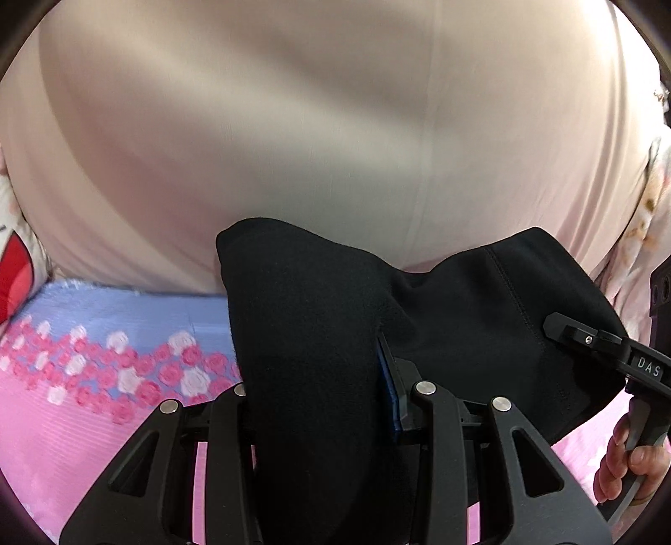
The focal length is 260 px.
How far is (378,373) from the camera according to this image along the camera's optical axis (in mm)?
97

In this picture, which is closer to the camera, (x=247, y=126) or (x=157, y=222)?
(x=247, y=126)

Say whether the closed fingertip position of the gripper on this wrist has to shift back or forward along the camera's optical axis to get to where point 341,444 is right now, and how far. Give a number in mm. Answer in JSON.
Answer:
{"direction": "back", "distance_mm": 59}

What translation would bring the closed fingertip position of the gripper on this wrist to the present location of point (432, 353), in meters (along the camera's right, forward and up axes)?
(0.057, 0.005, -0.011)

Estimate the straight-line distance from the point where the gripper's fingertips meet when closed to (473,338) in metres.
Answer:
0.090

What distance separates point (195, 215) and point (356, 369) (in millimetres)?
196

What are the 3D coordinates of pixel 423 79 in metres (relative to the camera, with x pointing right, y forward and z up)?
(0.074, 0.159, 0.160)

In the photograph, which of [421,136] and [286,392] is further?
[421,136]

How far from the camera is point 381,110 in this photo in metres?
0.171

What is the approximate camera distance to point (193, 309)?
12.78 inches

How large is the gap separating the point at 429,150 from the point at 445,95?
5.5cm

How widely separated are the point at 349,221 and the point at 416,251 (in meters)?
0.084

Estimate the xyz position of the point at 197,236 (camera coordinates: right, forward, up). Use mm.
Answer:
(-135, 229, 36)

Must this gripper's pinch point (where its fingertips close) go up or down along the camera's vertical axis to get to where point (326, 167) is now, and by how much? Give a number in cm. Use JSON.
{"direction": "up", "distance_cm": 11.4}

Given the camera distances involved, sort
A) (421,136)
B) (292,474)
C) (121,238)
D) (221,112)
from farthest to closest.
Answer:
1. (121,238)
2. (421,136)
3. (221,112)
4. (292,474)

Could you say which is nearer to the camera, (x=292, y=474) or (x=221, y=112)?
(x=292, y=474)

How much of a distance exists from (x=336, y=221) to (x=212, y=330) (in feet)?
0.701

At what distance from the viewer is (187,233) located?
22.7 cm

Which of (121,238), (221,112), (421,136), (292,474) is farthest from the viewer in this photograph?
(121,238)

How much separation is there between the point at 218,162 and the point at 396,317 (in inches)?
6.53

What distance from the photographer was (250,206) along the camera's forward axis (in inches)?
7.75

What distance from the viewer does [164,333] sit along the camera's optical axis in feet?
0.921

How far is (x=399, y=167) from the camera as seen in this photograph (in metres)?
0.191

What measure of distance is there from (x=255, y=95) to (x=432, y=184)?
161 mm

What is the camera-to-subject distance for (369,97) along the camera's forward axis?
16.6 cm

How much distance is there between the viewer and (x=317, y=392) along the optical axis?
80mm

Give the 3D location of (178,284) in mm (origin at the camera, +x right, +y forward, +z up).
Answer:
(-208, 302, -14)
